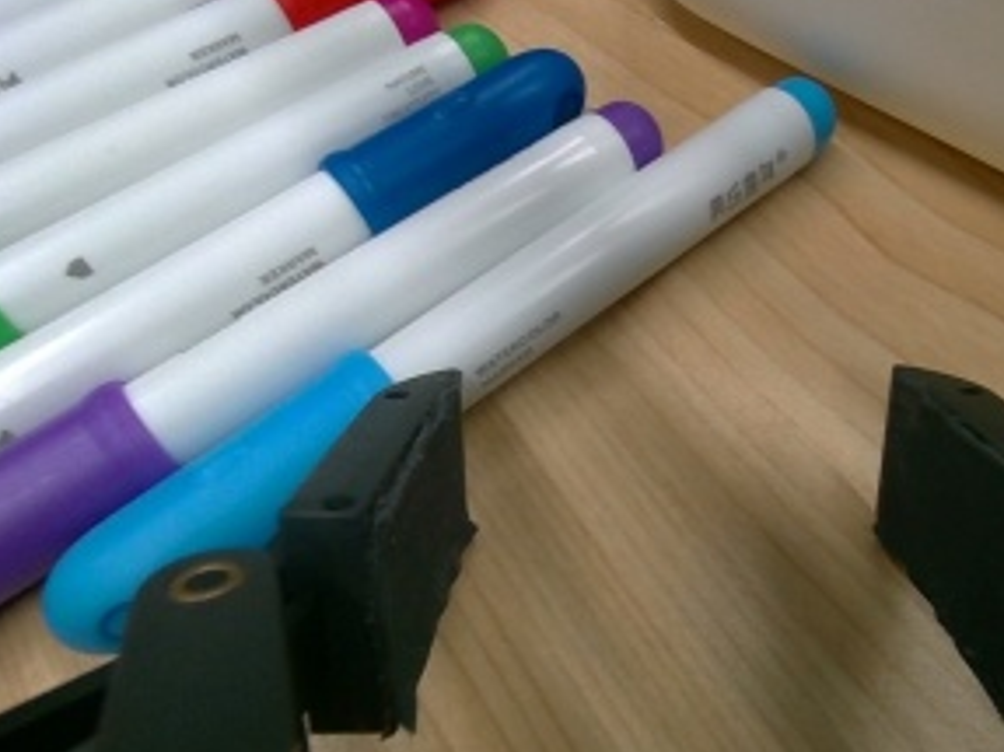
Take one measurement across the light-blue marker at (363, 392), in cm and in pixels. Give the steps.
True span ~ 13.2 cm
Endpoints: (46, 609), (814, 85)
Span in the image = sqrt((814 - 46)**2 + (609 - 85)**2) = 930 px
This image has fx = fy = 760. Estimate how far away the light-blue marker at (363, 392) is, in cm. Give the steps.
Depth = focal length * true span / span in the image = 760 * 13.2 / 930 = 10.8 cm
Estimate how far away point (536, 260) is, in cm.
10.9
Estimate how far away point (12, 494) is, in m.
0.093
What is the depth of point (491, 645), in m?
0.099
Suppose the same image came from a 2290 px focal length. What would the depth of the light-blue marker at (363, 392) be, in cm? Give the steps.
Depth = focal length * true span / span in the image = 2290 * 13.2 / 930 = 32.5 cm
